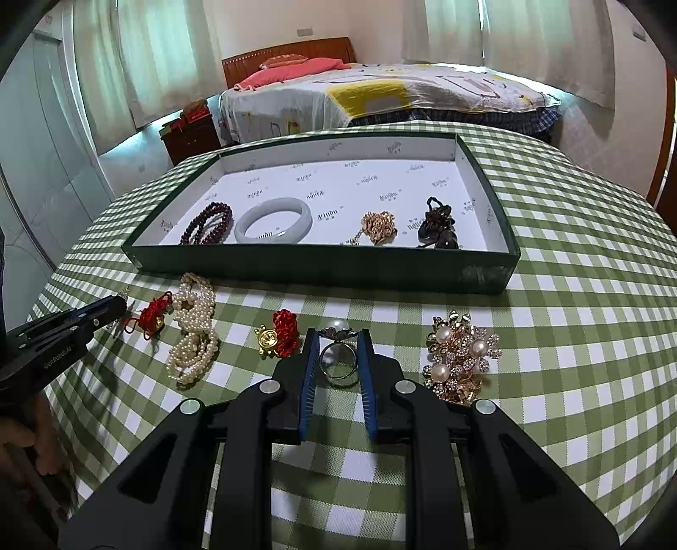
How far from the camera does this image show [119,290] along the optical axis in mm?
206

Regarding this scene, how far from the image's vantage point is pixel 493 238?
15.8cm

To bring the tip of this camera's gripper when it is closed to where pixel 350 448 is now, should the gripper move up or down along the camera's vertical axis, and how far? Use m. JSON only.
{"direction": "down", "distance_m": 0.043}

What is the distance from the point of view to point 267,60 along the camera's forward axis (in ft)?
5.557

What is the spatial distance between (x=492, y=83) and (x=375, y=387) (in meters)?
1.359

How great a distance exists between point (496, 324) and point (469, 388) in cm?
4.7

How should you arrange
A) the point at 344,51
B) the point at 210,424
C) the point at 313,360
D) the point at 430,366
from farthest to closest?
1. the point at 344,51
2. the point at 430,366
3. the point at 313,360
4. the point at 210,424

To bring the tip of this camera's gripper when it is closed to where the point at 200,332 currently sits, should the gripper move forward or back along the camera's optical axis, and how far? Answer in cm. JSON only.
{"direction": "forward", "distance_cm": 1.9}

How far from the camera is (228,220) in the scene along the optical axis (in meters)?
0.235

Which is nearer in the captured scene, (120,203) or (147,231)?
(147,231)

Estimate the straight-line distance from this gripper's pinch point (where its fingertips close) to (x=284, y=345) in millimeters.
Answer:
31

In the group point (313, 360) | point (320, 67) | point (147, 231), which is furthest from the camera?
point (320, 67)

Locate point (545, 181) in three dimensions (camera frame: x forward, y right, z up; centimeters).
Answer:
(23.7, 26.1, 11.6)

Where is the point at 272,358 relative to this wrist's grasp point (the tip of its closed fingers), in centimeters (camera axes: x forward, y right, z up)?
(1.0, -3.8, -1.2)

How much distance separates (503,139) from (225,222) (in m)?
0.492

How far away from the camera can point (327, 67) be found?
1679 millimetres

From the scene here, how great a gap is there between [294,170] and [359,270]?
0.698 feet

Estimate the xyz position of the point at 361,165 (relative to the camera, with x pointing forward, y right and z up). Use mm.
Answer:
(289, 27, 127)

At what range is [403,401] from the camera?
69mm

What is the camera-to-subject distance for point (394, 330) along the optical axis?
0.140 m

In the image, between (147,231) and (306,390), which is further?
(147,231)

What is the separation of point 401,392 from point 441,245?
0.117m

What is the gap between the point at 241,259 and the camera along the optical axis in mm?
165

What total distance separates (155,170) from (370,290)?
2.691 m

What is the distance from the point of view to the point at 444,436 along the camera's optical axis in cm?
5.3

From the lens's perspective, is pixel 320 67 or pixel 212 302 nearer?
pixel 212 302

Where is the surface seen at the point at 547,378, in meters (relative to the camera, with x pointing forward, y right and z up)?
(0.100, 0.114, -0.058)
